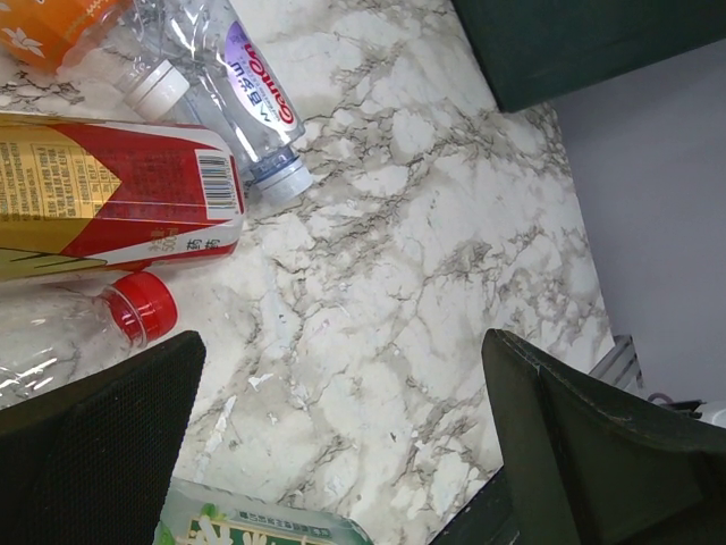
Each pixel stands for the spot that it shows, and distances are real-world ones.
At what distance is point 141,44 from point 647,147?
27.51 inches

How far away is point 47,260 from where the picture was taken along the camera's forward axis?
186 millimetres

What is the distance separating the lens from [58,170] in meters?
0.181

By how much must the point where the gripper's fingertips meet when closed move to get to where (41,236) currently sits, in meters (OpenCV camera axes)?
(-0.111, -0.033, 0.030)

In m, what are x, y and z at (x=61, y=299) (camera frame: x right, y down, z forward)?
(-0.143, 0.013, 0.233)

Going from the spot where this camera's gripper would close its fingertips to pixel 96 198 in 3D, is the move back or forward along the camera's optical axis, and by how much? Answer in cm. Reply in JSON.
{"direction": "forward", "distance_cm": 4.0}

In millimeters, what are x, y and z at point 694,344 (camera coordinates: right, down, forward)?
(499, 109, 729)

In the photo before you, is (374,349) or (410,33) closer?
(374,349)

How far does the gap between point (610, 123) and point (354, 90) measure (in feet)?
1.636

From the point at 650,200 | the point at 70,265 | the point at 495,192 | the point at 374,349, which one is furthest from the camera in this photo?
the point at 650,200

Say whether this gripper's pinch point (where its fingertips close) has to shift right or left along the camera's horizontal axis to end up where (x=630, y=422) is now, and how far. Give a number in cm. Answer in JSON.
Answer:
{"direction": "right", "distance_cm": 5.0}

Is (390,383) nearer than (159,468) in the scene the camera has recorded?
No

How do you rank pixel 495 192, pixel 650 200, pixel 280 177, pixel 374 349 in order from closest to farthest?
pixel 280 177
pixel 374 349
pixel 495 192
pixel 650 200

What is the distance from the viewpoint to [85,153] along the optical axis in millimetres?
189

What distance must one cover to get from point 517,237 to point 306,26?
0.338m

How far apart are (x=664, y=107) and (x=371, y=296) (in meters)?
0.571

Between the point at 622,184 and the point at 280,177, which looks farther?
the point at 622,184

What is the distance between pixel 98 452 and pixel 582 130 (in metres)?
0.816

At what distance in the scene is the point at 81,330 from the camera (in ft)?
0.772

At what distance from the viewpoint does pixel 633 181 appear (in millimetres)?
730

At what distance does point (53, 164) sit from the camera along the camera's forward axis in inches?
7.11

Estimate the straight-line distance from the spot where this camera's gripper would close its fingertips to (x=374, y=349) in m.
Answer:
0.234

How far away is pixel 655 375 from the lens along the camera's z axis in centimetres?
77.8

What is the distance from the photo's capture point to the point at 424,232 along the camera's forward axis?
451 mm

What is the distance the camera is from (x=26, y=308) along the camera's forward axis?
0.223 meters

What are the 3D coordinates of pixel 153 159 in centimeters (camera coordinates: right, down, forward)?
(-8.8, -4.8, 20.8)

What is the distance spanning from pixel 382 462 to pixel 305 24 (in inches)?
13.47
